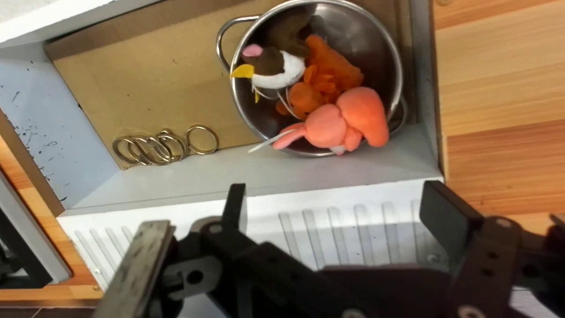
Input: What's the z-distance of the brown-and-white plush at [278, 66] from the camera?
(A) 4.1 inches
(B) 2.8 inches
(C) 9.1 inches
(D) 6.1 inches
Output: (C) 9.1 inches
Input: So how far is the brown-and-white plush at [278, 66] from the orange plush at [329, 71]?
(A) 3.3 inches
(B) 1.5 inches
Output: (B) 1.5 inches
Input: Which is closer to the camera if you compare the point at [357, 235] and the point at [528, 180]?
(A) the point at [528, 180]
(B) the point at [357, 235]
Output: (A) the point at [528, 180]
